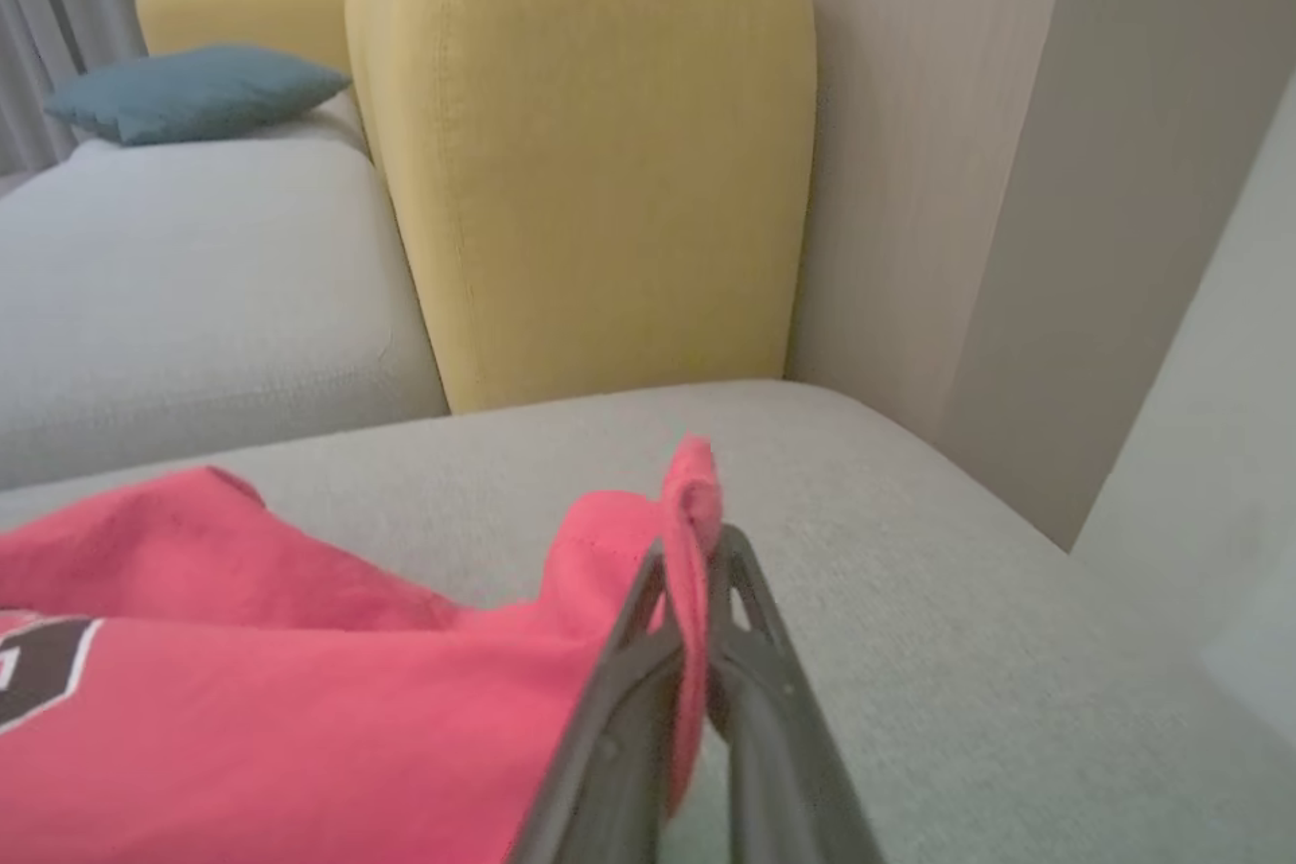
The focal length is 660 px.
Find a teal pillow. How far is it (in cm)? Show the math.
Position in the image: (207, 93)
Endpoints: (46, 111), (347, 77)
Apparent size = √((347 - 46)² + (111 - 77)²) = 303 px
True size ≈ 60.7 cm
Distance = focal length × true size / apparent size = 660 × 60.7 / 303 = 132.2 cm
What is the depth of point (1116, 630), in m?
0.30
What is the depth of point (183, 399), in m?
0.51
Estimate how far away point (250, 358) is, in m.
0.54
